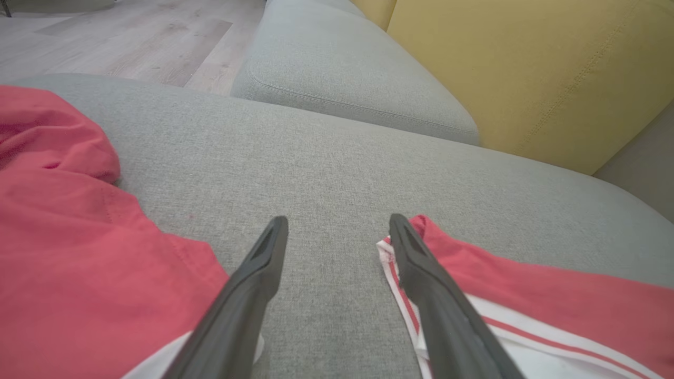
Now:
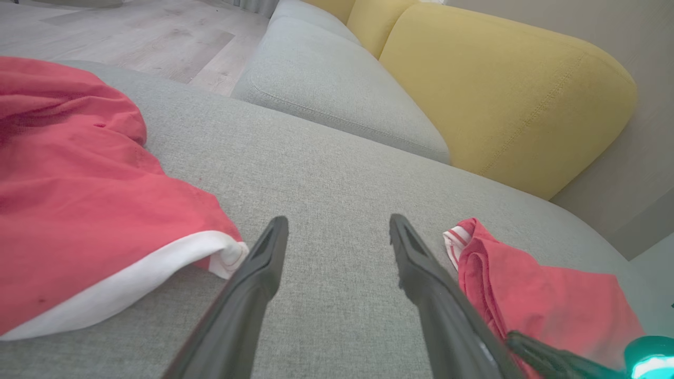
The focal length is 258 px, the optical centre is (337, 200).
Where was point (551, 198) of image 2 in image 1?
[595, 171]
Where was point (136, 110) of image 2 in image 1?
[99, 137]
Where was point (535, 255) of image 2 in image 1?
[607, 258]
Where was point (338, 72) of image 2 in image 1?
[346, 51]
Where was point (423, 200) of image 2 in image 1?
[468, 204]
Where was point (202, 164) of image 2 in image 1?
[193, 194]
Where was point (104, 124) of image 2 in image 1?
[58, 162]
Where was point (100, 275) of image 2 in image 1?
out of view
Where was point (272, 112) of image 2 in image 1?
[276, 110]
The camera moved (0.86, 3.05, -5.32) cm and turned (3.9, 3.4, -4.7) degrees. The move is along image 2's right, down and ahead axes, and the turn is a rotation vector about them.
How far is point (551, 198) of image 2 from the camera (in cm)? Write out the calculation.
Match in image 1: (595, 171)
Lens distortion: too large to triangulate
Depth ≈ 74.2 cm
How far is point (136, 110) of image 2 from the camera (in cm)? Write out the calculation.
Match in image 1: (99, 137)
Lens distortion: too large to triangulate
Depth ≈ 19.8 cm
